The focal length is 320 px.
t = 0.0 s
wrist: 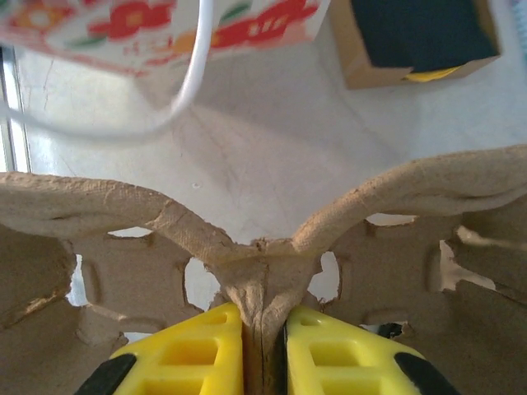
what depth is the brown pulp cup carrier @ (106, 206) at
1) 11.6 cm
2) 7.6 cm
2
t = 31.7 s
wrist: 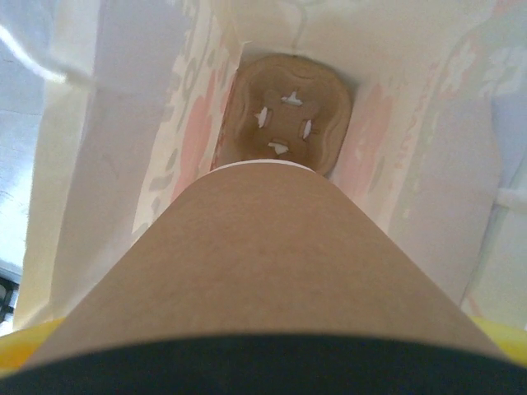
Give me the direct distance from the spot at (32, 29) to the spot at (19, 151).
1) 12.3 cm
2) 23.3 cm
1
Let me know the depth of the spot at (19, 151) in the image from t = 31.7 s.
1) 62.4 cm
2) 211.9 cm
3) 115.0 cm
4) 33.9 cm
4
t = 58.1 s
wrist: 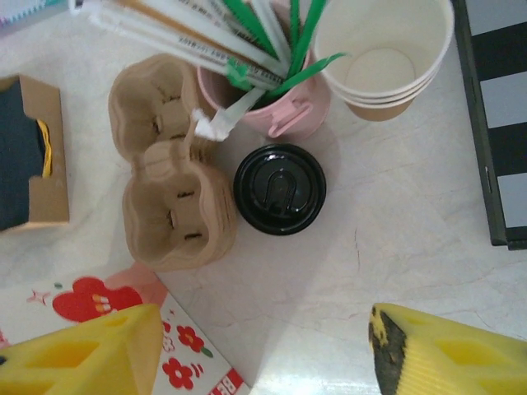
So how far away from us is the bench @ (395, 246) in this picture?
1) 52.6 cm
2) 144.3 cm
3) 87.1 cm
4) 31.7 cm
4
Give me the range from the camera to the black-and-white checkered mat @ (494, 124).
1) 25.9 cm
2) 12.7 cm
1
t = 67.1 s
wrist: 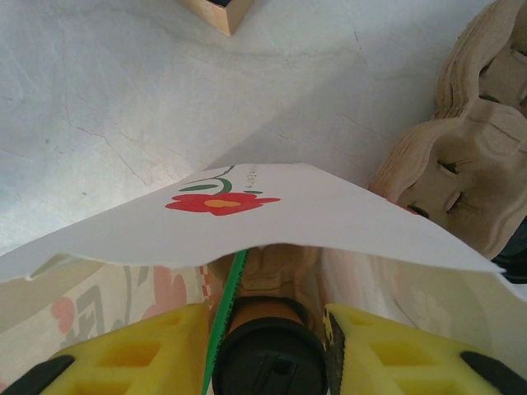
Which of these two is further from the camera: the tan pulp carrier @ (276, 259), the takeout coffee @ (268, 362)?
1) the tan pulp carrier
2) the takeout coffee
1
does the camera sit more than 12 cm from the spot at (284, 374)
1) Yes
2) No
1
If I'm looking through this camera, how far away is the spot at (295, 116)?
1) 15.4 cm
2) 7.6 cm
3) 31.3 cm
3
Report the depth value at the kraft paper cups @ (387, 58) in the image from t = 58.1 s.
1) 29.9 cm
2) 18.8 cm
1
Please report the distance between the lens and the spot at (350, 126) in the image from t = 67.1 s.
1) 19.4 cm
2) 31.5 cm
2
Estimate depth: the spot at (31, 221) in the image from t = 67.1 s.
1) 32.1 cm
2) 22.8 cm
1
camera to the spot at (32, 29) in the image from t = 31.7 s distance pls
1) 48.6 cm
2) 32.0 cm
2
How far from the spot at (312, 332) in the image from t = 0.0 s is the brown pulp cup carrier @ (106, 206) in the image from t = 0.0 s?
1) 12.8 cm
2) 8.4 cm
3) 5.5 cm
3
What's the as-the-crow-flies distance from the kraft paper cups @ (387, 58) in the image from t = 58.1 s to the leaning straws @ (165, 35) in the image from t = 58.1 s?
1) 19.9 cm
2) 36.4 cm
1
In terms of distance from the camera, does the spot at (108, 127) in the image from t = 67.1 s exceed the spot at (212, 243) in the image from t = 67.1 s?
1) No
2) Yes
2
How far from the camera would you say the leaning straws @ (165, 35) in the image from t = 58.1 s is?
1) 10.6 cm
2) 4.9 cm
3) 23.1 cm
3
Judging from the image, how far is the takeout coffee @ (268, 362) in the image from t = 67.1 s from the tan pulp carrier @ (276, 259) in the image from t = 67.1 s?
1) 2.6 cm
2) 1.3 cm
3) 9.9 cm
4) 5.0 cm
3
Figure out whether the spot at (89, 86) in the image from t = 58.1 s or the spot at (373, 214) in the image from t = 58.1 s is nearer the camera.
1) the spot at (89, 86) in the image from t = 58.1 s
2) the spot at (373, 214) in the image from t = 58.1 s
2
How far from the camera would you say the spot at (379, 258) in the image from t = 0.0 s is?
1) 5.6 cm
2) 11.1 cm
2
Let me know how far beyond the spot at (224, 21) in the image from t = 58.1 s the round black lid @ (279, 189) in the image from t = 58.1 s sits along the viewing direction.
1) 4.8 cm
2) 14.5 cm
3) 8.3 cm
3
